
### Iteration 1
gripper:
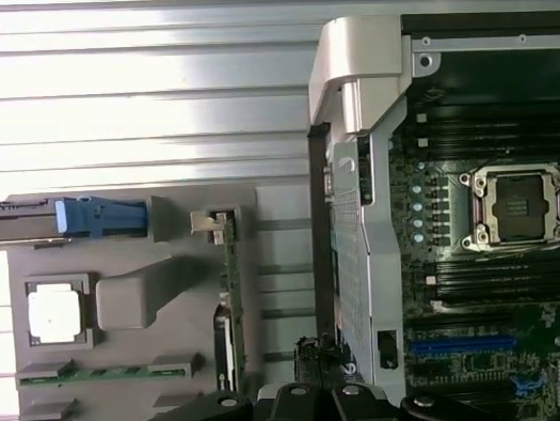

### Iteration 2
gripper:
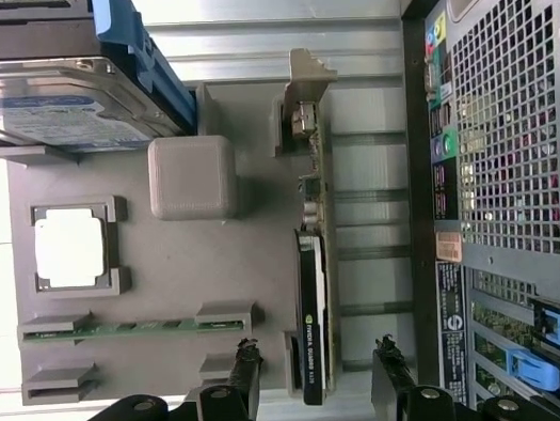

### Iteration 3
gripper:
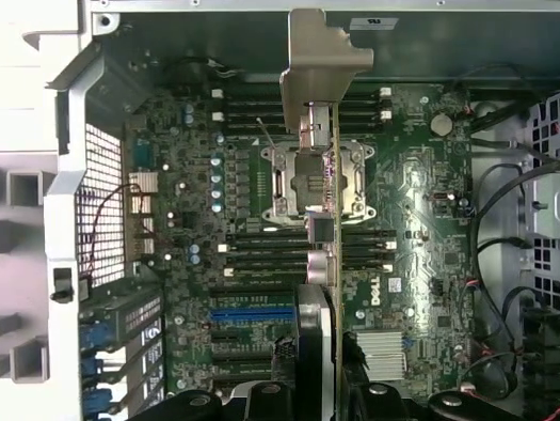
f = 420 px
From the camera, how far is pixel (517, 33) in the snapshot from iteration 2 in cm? 17.3 cm
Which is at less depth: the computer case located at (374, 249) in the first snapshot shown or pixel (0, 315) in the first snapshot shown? The computer case located at (374, 249) in the first snapshot shown
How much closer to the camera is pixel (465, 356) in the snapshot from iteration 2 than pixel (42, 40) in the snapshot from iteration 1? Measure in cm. 11.2 cm
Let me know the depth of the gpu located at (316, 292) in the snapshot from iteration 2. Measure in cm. 21.0 cm
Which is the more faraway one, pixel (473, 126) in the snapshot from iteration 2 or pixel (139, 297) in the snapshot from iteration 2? Pixel (139, 297) in the snapshot from iteration 2
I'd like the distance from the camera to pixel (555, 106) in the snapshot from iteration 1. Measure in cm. 35.4 cm
